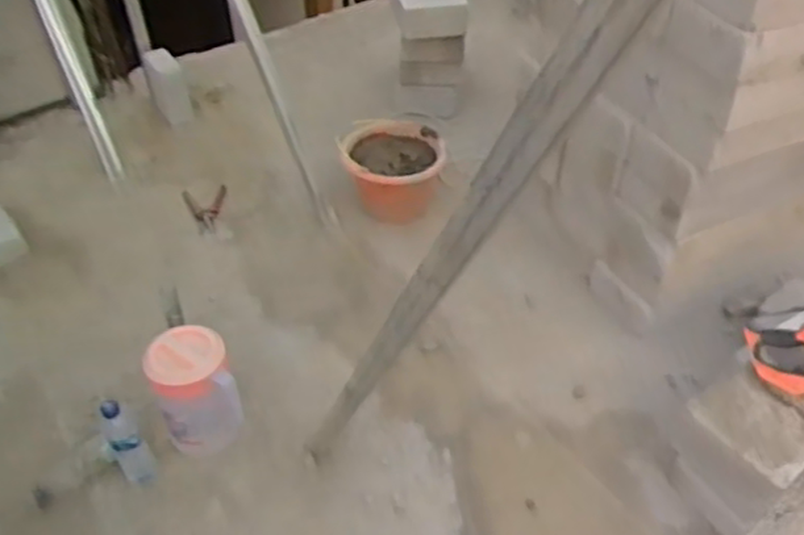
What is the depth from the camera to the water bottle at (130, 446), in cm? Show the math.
Edge pixels: (105, 400), (147, 482)
True size parallel to the image plane ≈ 18.1 cm
Size in the image = √((147 - 105)² + (482 - 400)²) = 92 px
Focal length ≈ 780 px
Depth = focal length × true size / size in the image = 780 × 18.1 / 92 = 153.5 cm
